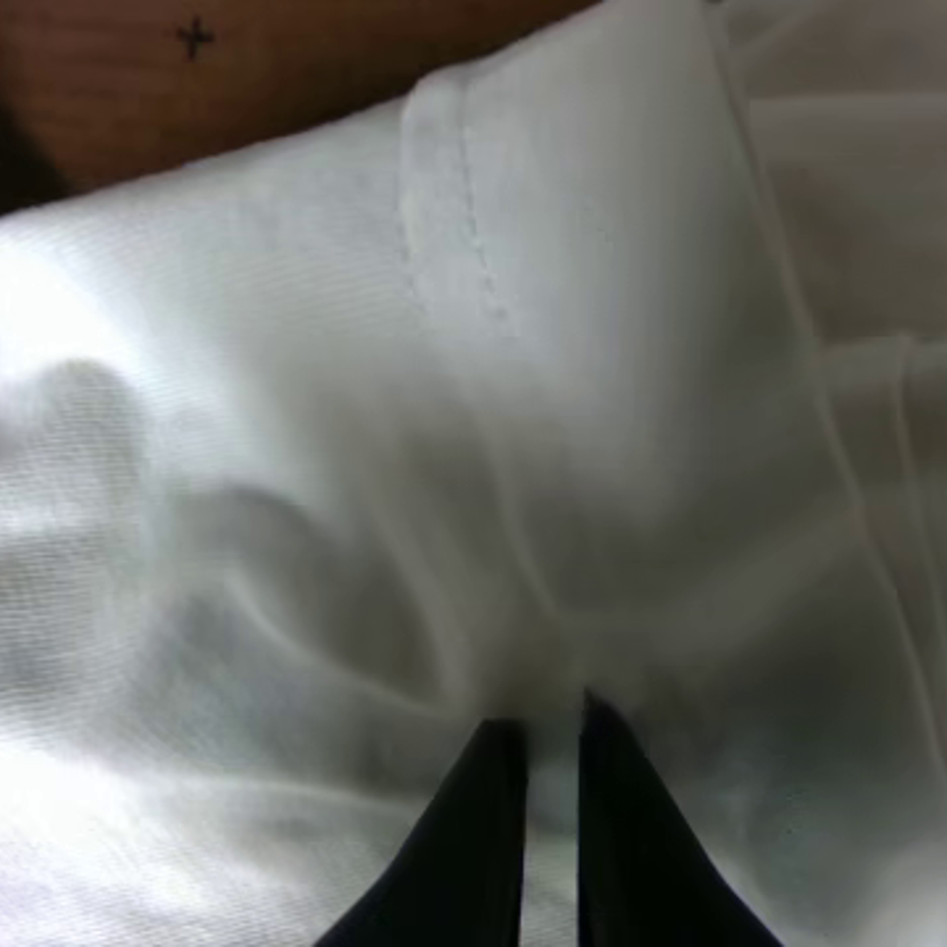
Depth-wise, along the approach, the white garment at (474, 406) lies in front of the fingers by 1.6 cm.
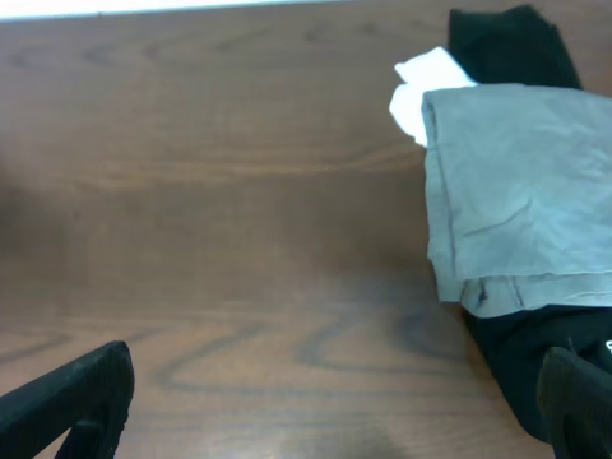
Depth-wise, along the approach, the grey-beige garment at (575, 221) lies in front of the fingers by 27.8 cm.
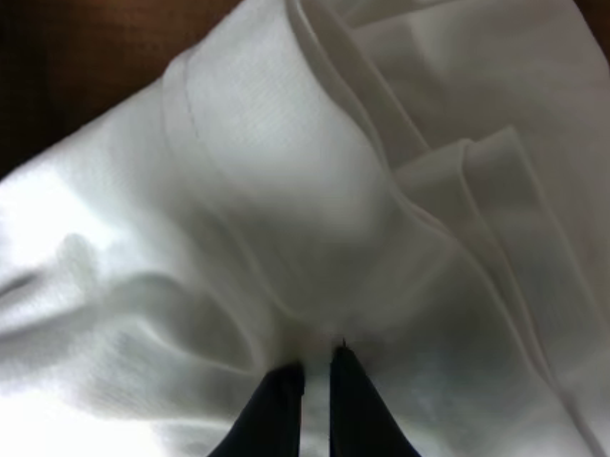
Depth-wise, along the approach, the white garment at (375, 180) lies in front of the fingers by 2.1 cm.
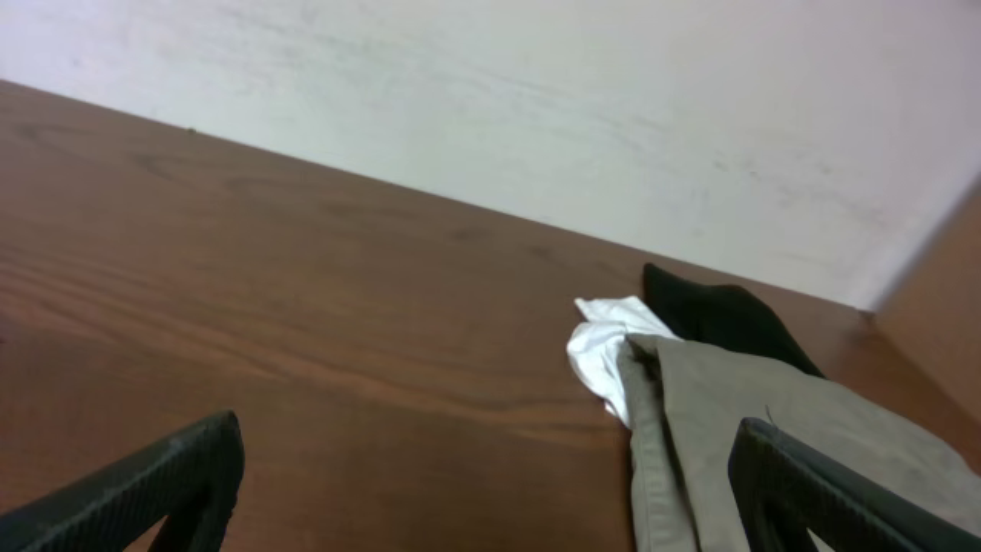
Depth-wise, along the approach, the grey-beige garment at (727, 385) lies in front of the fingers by 20.0 cm.
